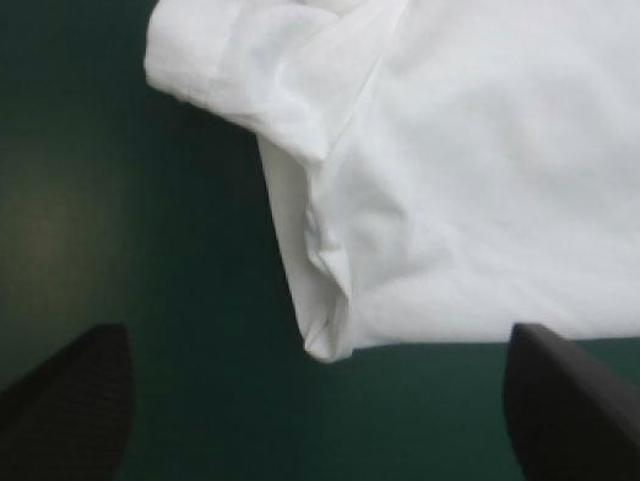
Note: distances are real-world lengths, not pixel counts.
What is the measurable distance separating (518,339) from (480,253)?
14.1 cm

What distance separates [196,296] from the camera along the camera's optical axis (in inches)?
9.76

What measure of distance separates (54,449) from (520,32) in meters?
0.23

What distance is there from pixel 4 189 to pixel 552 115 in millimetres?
222

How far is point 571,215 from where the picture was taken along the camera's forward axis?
0.827 ft

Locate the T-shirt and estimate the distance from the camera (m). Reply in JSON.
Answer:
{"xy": [519, 163], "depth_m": 0.249}

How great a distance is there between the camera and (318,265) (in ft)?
0.75

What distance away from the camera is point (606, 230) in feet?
0.83

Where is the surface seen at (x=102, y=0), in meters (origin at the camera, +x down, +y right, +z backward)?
(-0.094, -0.085, -0.234)

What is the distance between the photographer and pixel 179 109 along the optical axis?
23.9cm

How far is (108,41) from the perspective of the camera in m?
0.23

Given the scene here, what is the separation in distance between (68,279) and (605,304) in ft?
0.72

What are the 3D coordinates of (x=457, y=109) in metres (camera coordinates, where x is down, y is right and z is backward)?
(-0.053, 0.056, -0.245)

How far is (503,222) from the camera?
0.25 metres

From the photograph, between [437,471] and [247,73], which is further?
[437,471]

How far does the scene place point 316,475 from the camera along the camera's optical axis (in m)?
0.26
